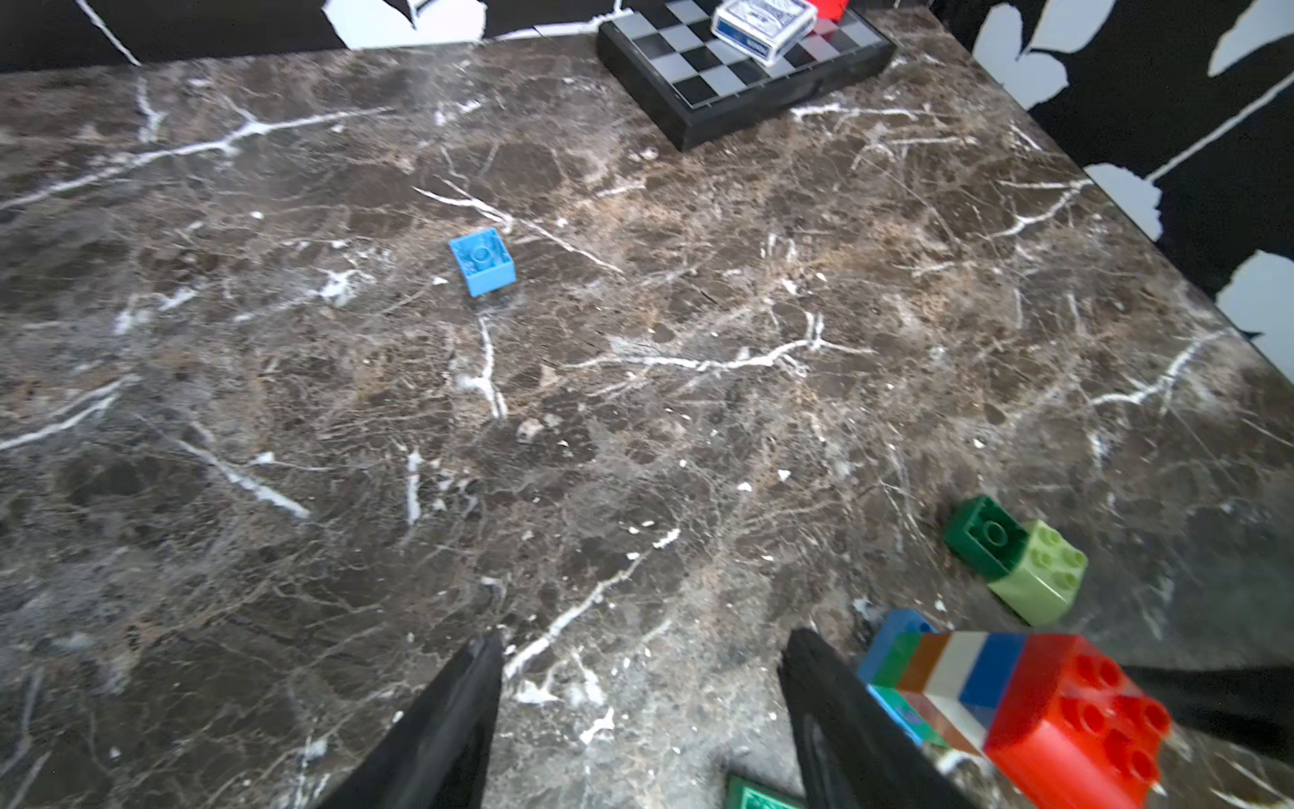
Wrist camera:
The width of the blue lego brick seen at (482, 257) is 3 centimetres.
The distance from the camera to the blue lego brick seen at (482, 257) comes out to 31 centimetres.
